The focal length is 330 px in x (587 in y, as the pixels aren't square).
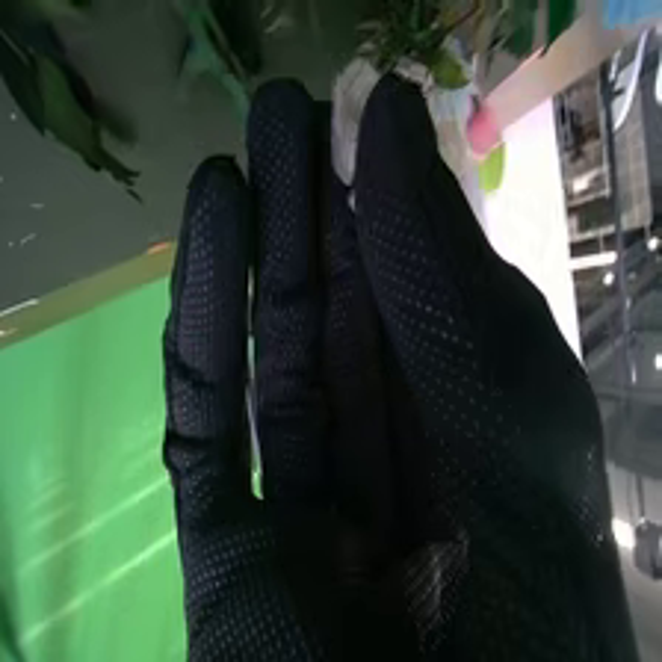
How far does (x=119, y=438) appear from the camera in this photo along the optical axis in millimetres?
1118

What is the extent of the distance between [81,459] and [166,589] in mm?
370

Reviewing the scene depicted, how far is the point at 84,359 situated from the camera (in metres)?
1.085

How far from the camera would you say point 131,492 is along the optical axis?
112.4 centimetres

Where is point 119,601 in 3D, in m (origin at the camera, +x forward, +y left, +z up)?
(1.105, 0.717, -0.513)

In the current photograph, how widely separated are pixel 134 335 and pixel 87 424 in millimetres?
211

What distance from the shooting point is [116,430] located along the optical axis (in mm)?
1115

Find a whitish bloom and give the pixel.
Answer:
(353, 110)

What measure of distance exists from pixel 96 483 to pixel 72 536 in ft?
0.351

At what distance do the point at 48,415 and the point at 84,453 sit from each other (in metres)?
0.119

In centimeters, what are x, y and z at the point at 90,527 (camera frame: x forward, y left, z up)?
(107.6, 79.4, -36.4)

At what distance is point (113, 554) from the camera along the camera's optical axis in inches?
43.36

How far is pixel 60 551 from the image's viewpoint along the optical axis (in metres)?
1.042

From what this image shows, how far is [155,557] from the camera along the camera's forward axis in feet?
3.744

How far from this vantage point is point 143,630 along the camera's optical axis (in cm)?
112.9
